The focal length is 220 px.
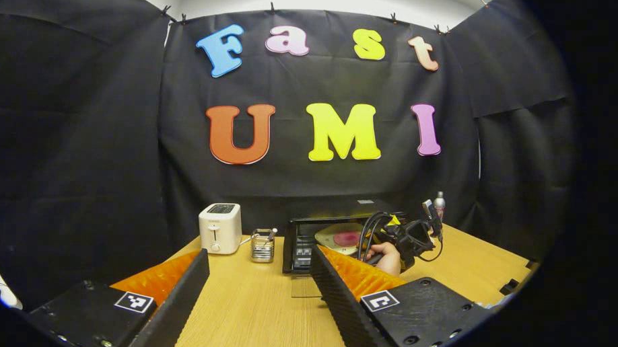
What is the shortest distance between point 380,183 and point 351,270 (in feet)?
2.752

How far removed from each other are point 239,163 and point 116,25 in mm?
942

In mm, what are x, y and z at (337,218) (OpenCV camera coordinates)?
(71, 122, 499)

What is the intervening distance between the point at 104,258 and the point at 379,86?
1474 mm

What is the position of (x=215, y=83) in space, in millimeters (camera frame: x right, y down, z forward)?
(-415, -475, 845)

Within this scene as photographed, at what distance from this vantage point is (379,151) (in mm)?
916

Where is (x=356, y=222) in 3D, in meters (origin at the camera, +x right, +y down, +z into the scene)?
(0.118, 0.132, 0.500)

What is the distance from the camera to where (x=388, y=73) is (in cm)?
95.6

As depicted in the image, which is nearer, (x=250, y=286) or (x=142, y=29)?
(x=250, y=286)

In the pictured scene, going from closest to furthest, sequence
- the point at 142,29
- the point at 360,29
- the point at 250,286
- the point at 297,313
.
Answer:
1. the point at 297,313
2. the point at 250,286
3. the point at 142,29
4. the point at 360,29

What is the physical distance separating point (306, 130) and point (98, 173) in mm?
847

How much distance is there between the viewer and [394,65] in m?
0.956

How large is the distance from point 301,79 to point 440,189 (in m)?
0.910

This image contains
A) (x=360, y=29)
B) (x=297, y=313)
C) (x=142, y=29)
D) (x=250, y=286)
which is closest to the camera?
(x=297, y=313)

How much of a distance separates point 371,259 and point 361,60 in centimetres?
102.0

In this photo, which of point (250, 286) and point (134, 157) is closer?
point (250, 286)

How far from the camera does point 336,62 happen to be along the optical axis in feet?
3.066

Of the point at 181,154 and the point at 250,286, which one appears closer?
the point at 250,286

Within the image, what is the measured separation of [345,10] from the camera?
975 mm

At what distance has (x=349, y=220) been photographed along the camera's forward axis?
1.637ft

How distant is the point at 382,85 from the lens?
0.955 meters

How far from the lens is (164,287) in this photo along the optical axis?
7.7cm

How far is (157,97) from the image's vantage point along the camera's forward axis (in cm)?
72.0
